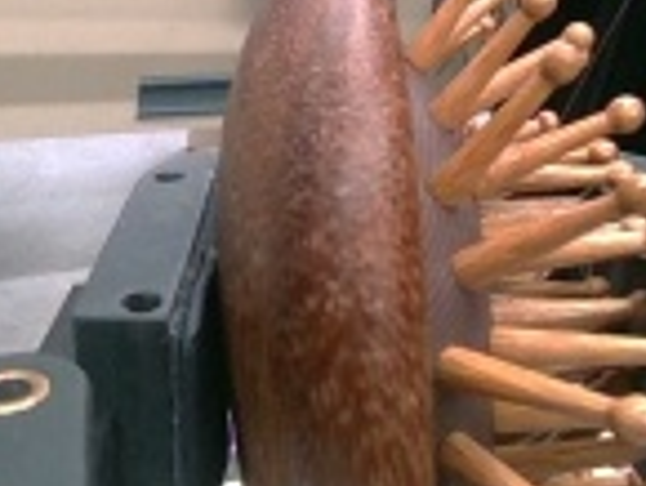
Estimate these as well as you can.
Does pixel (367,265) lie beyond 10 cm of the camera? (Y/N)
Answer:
N.
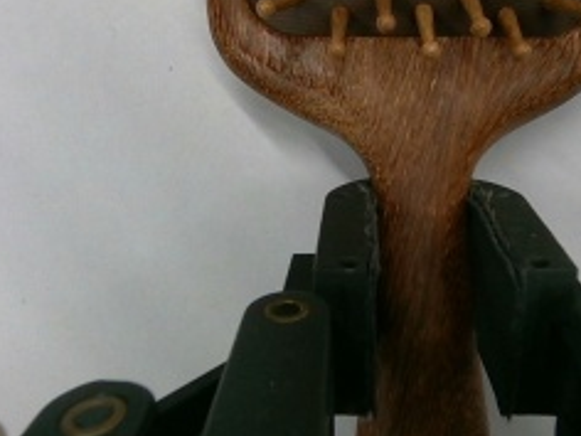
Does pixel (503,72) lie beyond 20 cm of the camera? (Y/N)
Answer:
N.
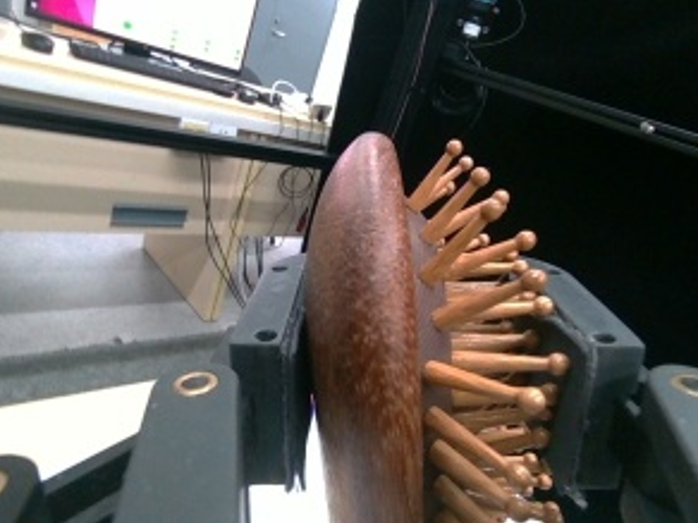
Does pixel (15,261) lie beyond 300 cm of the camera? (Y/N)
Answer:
N.
